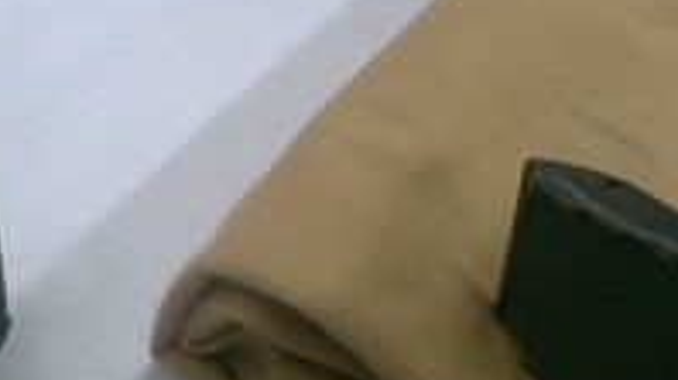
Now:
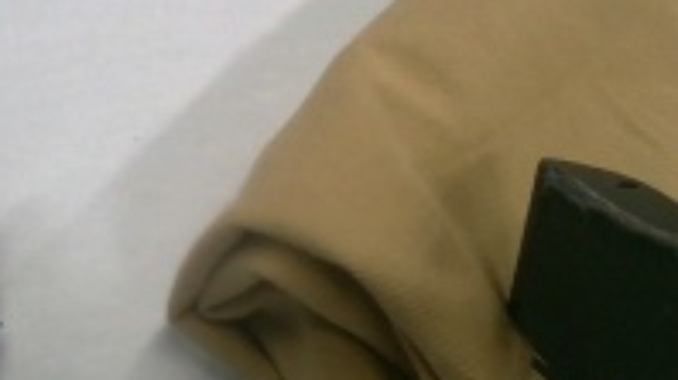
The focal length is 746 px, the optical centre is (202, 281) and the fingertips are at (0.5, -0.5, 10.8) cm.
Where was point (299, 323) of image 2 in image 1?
[267, 358]
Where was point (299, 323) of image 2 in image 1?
[267, 358]
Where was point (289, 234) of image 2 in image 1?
[254, 281]
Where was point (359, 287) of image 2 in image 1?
[322, 322]
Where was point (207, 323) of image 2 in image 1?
[186, 357]
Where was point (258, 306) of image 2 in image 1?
[231, 341]
